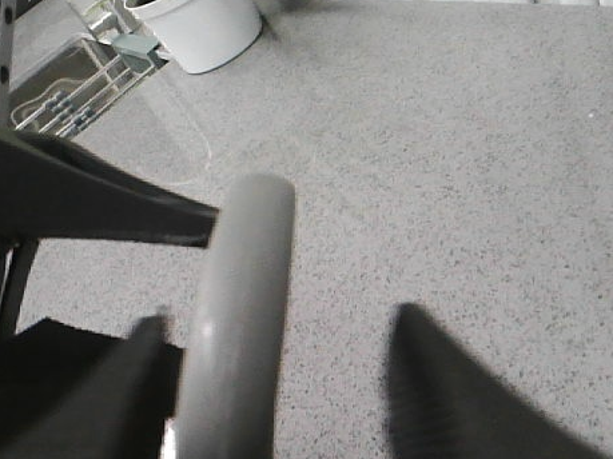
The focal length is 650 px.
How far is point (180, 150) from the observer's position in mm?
839

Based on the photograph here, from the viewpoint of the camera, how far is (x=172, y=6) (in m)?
0.900

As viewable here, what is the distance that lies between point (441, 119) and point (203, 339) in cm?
57.2

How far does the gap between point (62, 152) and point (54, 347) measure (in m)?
0.047

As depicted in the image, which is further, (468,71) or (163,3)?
(163,3)

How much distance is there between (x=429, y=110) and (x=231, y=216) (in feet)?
1.909

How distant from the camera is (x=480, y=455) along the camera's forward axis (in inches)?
2.85

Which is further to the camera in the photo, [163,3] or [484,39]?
[163,3]

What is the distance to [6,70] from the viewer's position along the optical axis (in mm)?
169

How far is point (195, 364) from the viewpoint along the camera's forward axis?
79 millimetres

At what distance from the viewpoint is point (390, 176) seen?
1.942 feet

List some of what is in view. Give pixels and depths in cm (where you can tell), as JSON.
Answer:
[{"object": "grey rounded bar", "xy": [227, 342], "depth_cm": 7.8}, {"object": "white pot", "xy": [196, 8], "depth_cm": 90.8}, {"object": "wire rack", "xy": [80, 90]}]

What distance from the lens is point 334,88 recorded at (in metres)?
0.770

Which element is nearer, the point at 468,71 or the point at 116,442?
the point at 116,442

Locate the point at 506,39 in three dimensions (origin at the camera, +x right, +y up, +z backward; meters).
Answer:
(0.206, 0.196, -0.672)

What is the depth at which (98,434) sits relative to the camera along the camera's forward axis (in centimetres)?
7.8

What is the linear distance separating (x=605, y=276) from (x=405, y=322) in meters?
0.351

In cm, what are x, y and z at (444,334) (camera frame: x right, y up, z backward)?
(2.1, -1.6, -10.1)
